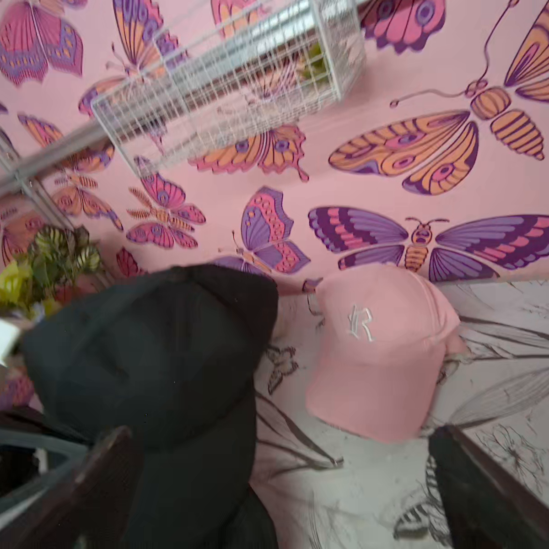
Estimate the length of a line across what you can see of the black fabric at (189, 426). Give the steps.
True span ≈ 21.6 cm
Edge pixels: (132, 279), (227, 521)
Apparent span = sqrt((227 - 132)^2 + (521 - 279)^2) = 260 px
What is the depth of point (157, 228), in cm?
70.2
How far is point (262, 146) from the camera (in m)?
0.504
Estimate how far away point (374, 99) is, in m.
0.413
